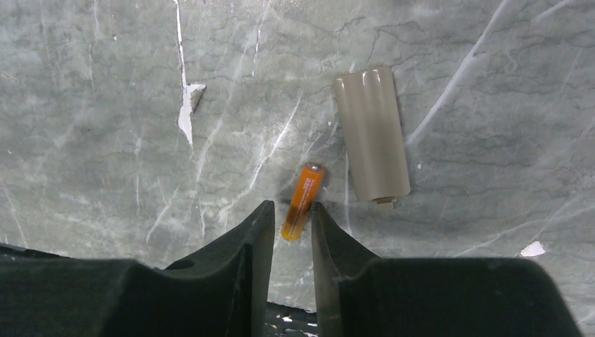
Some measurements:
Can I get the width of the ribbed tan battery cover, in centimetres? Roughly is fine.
roughly 2cm
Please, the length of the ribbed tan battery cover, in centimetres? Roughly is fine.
Somewhere around 6cm.
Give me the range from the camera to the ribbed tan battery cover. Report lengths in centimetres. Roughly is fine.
Around 12cm.
